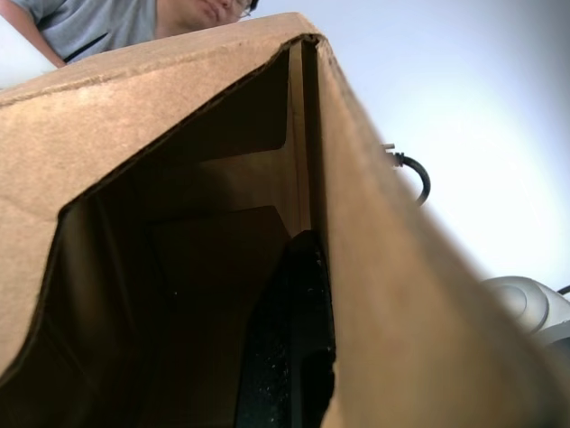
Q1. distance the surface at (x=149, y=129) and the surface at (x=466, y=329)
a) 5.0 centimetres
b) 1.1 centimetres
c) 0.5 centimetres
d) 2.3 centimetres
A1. a) 5.0 centimetres

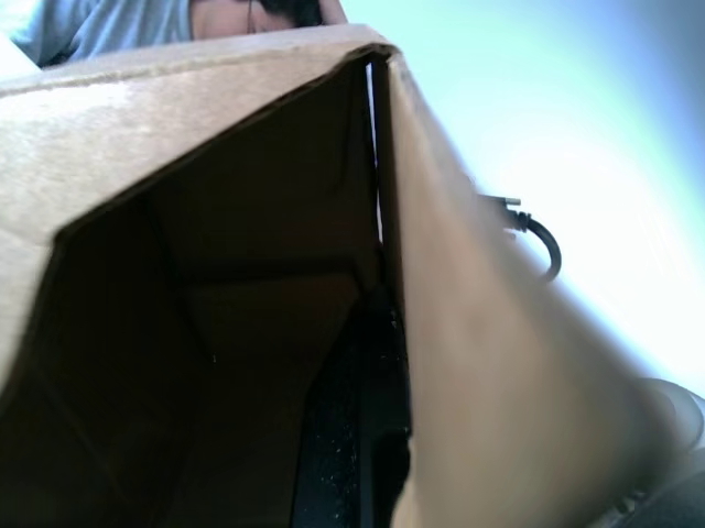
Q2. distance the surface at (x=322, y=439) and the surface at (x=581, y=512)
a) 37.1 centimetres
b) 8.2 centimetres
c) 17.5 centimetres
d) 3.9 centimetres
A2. d) 3.9 centimetres

